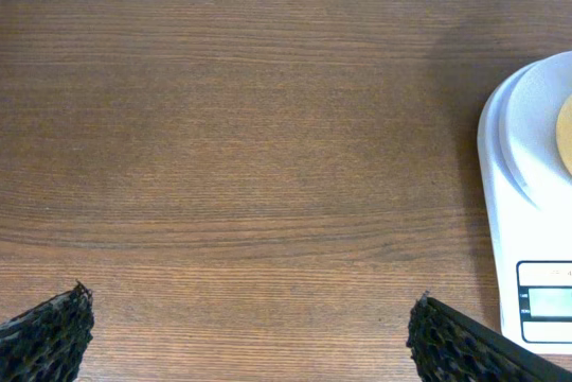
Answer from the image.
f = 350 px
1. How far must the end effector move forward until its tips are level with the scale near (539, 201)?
14 cm.
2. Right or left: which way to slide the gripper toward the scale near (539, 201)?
Right.
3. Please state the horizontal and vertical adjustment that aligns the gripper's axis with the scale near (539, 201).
20 cm to the right / 4 cm down.
